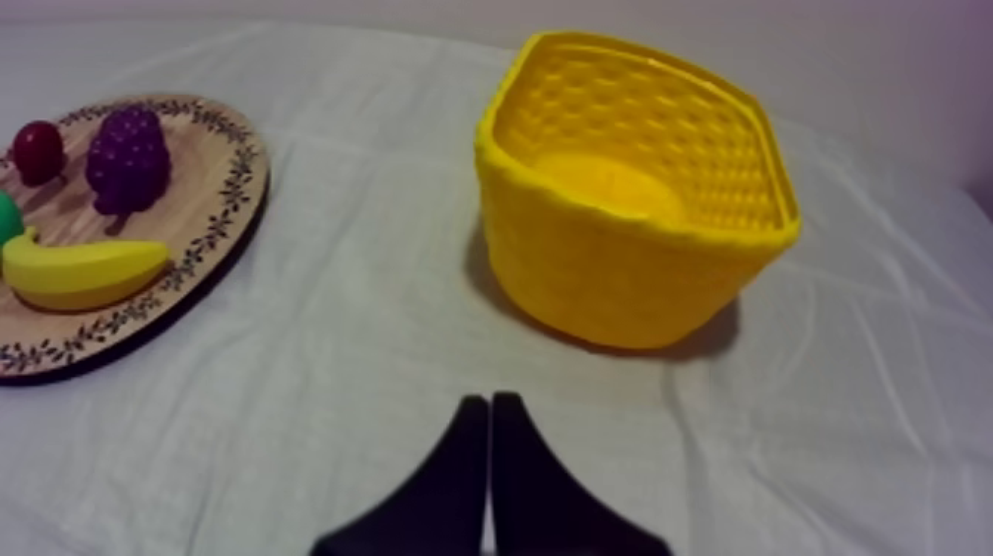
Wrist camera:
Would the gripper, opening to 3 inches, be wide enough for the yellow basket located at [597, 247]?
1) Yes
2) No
2
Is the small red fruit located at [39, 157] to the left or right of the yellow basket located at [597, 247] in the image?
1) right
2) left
2
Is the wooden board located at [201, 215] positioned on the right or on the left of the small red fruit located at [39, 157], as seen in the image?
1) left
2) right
2
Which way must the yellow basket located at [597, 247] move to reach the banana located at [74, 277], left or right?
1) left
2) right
1
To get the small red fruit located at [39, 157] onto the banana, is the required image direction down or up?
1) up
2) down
2
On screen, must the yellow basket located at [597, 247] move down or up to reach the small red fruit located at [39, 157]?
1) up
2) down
1
